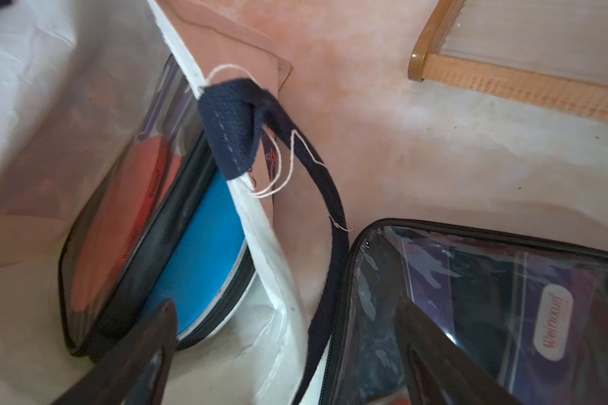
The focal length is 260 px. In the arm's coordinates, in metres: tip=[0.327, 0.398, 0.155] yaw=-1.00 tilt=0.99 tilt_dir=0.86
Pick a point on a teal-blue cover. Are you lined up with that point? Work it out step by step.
Teal-blue cover: at (199, 248)
Where the gripper would land, going straight down: (344, 312)
Error right in the picture ≈ -0.100 m
Error up in the picture ≈ 0.040 m
Picture right, in the arm's axes = (cos(yaw), sin(yaw)) = (cos(-1.00), sin(-1.00)) = (0.540, -0.841)
Picture up, in the arm's axes = (-sin(yaw), cos(yaw)) = (0.841, 0.540)
Move = error right · picture right + error up · picture up = -0.100 · (0.540, -0.841) + 0.040 · (0.841, 0.540) = (-0.020, 0.106) m
New position = tip + move = (0.327, 0.398) + (-0.020, 0.106) = (0.307, 0.504) m
Distance to move = √((-0.020)² + 0.106²) = 0.108 m
Lined up (within 0.02 m)? 0.108 ≥ 0.02, so no
